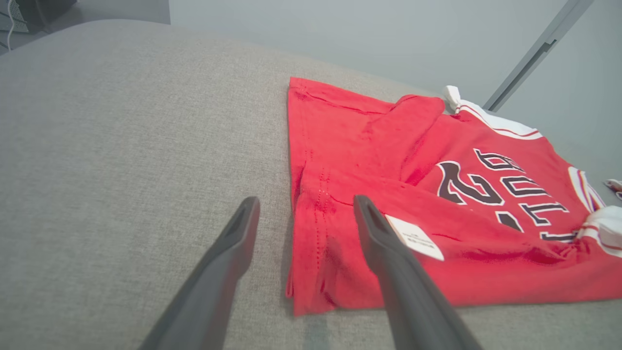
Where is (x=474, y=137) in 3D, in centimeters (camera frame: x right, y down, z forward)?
(18.5, -3.6, 26.4)

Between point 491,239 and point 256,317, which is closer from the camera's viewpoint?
point 256,317

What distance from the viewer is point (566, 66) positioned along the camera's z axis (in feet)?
2.12

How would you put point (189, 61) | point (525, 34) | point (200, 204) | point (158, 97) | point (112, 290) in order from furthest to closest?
point (525, 34) > point (189, 61) > point (158, 97) > point (200, 204) > point (112, 290)

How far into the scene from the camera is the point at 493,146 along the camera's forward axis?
0.899 feet

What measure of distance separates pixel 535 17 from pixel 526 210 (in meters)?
0.65

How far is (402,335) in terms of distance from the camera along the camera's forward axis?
61 mm

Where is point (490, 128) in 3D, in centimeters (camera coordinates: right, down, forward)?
(23.3, -5.3, 30.2)

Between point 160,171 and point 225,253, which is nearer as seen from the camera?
point 225,253

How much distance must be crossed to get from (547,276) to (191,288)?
231 millimetres

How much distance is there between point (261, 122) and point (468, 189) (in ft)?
0.64

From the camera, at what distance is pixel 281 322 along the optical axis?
12.2cm

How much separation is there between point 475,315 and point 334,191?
4.69 inches

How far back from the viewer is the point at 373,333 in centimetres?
12.9

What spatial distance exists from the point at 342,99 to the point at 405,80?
508 millimetres

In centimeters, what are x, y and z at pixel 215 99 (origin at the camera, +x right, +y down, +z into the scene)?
(-8.7, -6.5, 22.3)

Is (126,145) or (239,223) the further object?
(126,145)

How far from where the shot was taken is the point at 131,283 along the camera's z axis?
0.12 m

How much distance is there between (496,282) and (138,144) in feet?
0.86

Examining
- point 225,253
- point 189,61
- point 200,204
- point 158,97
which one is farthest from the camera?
point 189,61

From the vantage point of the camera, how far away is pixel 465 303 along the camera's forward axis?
0.14 m

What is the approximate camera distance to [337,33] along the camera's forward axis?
0.59 meters

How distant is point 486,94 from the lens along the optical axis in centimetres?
71.1
